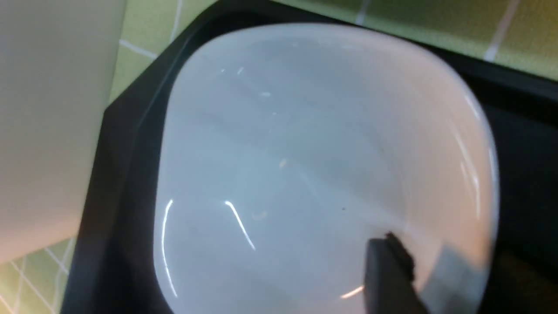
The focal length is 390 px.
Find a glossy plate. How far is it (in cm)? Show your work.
Location: (328, 151)
Edge pixels: (159, 168), (496, 168)
Apparent span = 496 - 159 = 337 px
Physical span ≈ 12.4 cm
Distance = focal length · physical span / apparent span = 390 · 12.4 / 337 = 14.4 cm
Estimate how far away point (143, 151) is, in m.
0.175
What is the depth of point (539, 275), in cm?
9.6
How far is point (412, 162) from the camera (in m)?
0.129
